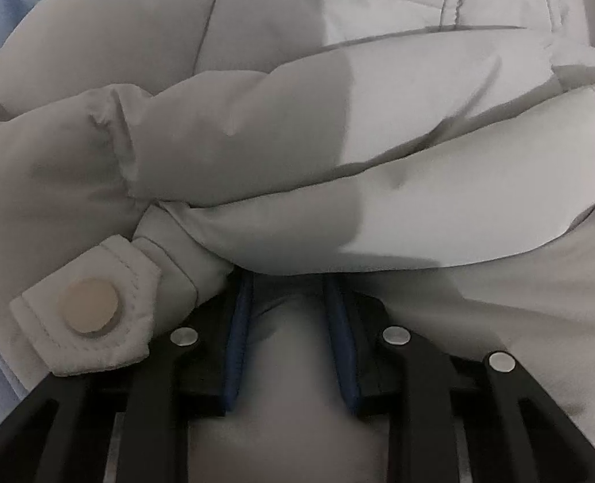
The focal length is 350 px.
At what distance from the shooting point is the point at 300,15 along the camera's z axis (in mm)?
111

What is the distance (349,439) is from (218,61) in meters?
0.121

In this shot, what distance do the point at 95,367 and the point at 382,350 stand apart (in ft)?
0.210

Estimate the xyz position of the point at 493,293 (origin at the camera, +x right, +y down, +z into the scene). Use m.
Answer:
(0.063, 0.019, 0.103)

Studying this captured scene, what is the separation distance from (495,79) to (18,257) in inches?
6.51

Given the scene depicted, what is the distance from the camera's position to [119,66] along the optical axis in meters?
0.105

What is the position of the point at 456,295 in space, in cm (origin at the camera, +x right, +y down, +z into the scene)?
(5.0, 1.8, 10.6)

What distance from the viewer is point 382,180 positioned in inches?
3.60

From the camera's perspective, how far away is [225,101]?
9.4 cm

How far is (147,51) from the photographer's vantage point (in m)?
0.108

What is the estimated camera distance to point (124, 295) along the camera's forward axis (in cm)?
7.5

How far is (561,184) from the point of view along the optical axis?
0.297ft

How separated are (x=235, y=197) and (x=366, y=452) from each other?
7.5 centimetres

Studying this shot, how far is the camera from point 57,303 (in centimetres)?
6.9

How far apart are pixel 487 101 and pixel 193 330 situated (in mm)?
115

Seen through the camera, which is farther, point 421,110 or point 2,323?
point 421,110

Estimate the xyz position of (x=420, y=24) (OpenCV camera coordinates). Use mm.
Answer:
(48, -80, 113)

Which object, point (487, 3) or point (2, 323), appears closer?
point (2, 323)

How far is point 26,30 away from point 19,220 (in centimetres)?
9.0

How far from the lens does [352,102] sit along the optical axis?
99mm

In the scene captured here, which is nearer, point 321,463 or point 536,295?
point 321,463
